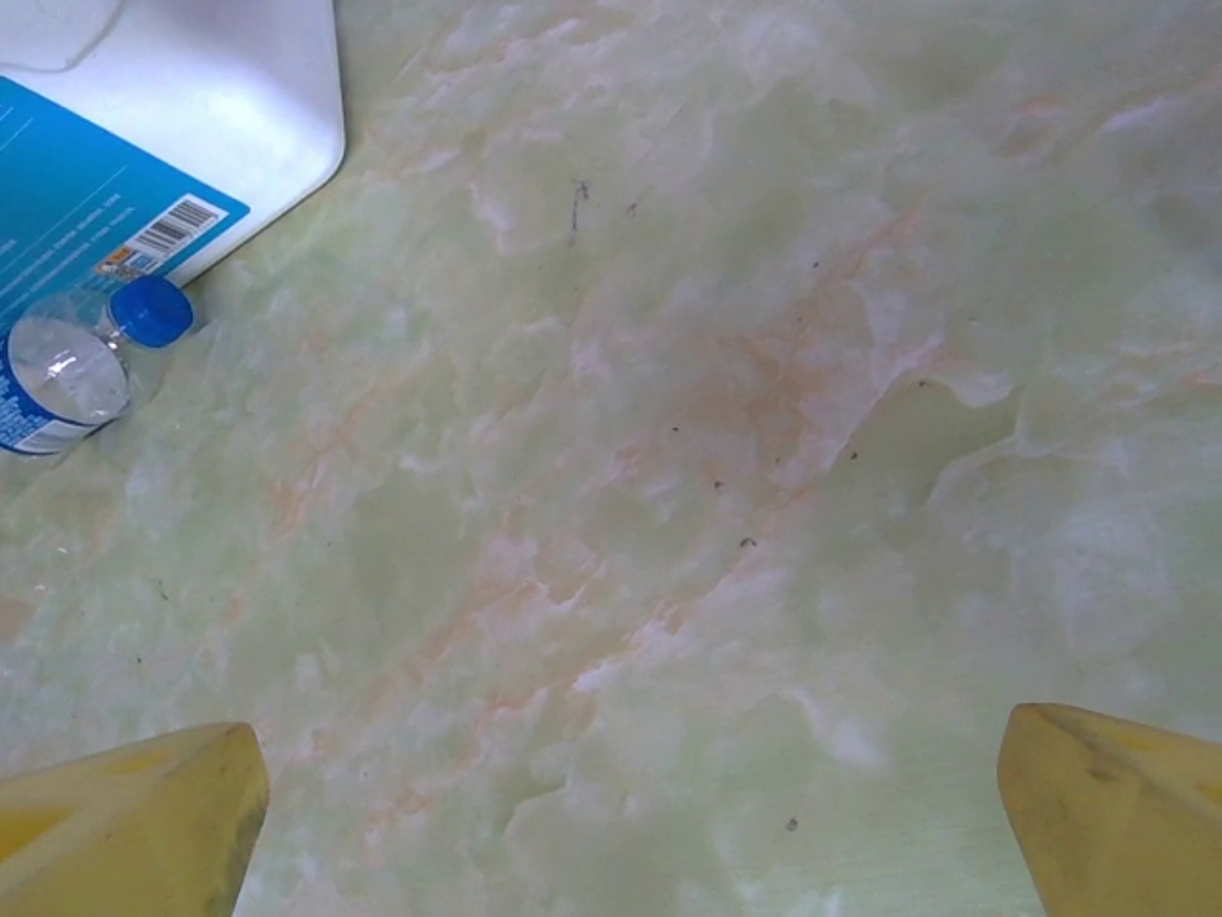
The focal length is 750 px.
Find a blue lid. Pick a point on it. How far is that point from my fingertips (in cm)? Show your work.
Where the fingertips would meet: pixel (630, 751), depth ≈ 9.3 cm
Blue lid: pixel (149, 310), depth ≈ 33.6 cm
Forward = object depth − fingertip depth = 33.6 − 9.3 = 24.3 cm
Right of the fingertips ≈ -21.4 cm
Down from the fingertips ≈ -10.5 cm
Straight-line distance = √(forward² + right² + down²) = √(24.3² + (-21.4)² + (-10.5)²) = 34.0 cm
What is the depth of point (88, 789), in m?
0.073
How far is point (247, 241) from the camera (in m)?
0.363
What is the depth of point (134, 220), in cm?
32.3
